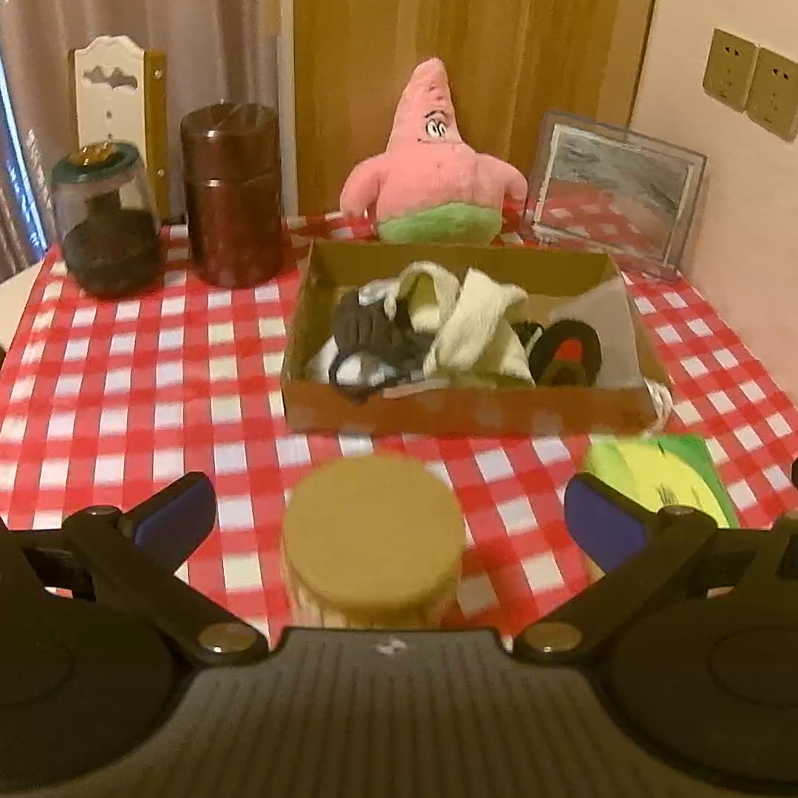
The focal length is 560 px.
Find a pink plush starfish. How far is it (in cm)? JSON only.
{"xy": [428, 190], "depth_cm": 60.4}
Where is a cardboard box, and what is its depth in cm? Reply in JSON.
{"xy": [337, 267], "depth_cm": 61.2}
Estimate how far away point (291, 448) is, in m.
0.47
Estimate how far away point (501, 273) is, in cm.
61.4
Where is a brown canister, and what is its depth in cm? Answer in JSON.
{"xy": [229, 143], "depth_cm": 52.1}
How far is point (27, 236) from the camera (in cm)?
147.1
